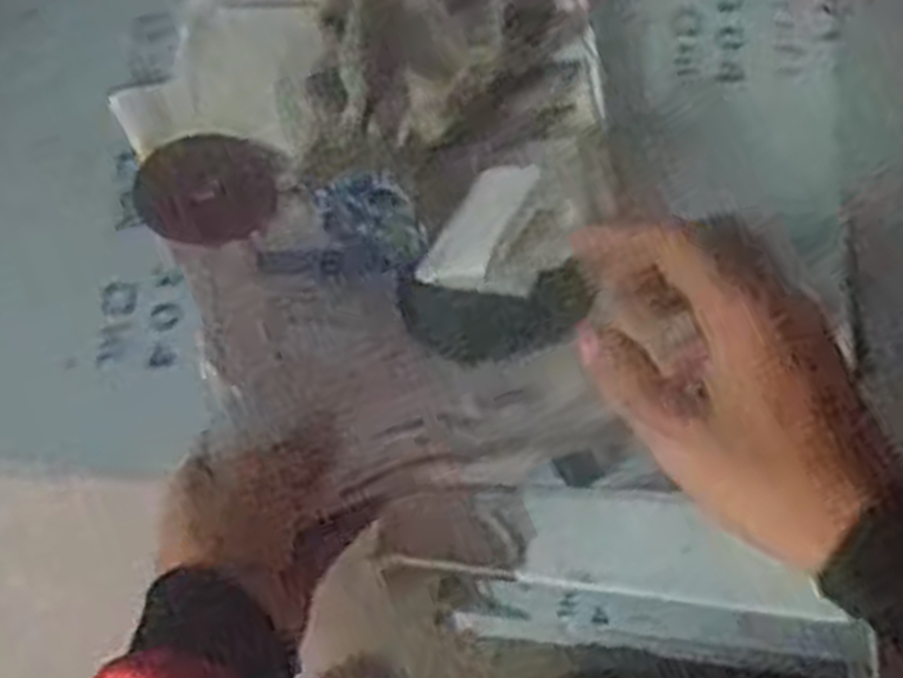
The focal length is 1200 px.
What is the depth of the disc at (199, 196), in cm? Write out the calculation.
Edges: (132, 190), (277, 190)
Actual size ≈ 7.6 cm
Size in pixels = 277 - 132 = 145 px
Depth = focal length * actual size / size in pixels = 1200 * 7.6 / 145 = 62.9 cm
